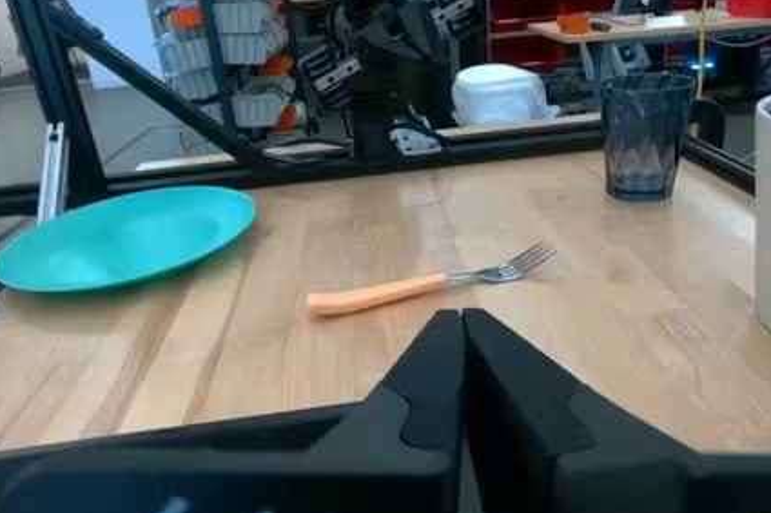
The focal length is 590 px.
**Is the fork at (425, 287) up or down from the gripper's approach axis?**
down

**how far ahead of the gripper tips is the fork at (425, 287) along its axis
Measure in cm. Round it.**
31 cm

